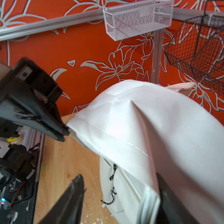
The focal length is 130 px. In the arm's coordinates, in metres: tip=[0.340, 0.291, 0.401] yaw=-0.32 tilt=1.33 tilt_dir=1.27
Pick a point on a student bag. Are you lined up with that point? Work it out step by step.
Student bag: pixel (166, 135)
Where the gripper would land if lowered vertically: (116, 179)
Gap right in the image ≈ 0.045 m
Gap up in the image ≈ 0.030 m
Image right, in the arm's axes = (cos(yaw), sin(yaw)) = (cos(-0.32), sin(-0.32)) = (0.949, -0.315)
Image up, in the arm's axes = (-sin(yaw), cos(yaw)) = (0.315, 0.949)
Move = gap right · image right + gap up · image up = 0.045 · (0.949, -0.315) + 0.030 · (0.315, 0.949) = (0.052, 0.014) m
New position = tip + move = (0.340, 0.291) + (0.052, 0.014) = (0.392, 0.305) m
Length of the move = √(0.052² + 0.014²) = 0.054 m
Lined up (within 0.02 m)? 0.054 ≥ 0.02, so no
